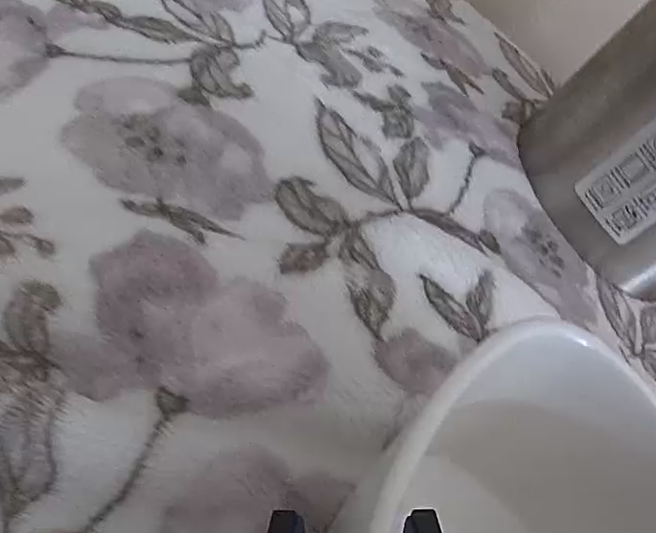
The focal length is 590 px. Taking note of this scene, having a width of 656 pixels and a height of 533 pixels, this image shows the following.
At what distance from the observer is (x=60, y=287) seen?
0.15 m

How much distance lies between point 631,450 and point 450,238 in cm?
11.0

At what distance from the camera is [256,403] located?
15.5 cm

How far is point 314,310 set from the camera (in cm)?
18.1

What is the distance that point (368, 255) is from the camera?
0.20 meters

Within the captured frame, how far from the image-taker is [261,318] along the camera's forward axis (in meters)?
0.17

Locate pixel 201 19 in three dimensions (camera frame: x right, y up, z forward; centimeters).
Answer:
(-5.5, 11.2, 24.2)

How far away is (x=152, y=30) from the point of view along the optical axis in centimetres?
22.5

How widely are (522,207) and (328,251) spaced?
119 millimetres

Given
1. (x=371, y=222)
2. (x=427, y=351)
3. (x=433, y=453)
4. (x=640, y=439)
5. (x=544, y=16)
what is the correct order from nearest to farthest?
1. (x=640, y=439)
2. (x=433, y=453)
3. (x=427, y=351)
4. (x=371, y=222)
5. (x=544, y=16)

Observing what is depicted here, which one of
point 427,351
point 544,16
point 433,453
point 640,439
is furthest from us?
point 544,16

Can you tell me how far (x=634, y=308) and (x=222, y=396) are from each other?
0.724 ft

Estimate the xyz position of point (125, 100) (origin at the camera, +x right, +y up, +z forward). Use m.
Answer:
(-0.072, 0.062, 0.198)

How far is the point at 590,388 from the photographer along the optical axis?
145 millimetres

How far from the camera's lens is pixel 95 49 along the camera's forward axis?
0.676ft

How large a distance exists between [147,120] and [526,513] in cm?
18.3

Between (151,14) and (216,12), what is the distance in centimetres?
3.2

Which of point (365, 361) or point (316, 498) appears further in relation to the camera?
point (365, 361)

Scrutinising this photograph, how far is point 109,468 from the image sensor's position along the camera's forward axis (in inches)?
5.08

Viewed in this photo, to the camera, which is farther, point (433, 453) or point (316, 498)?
point (433, 453)

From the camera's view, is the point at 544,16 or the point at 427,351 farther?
the point at 544,16

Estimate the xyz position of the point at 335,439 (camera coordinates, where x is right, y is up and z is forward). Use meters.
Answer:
(0.002, -0.048, 0.160)

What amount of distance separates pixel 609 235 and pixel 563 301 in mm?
47
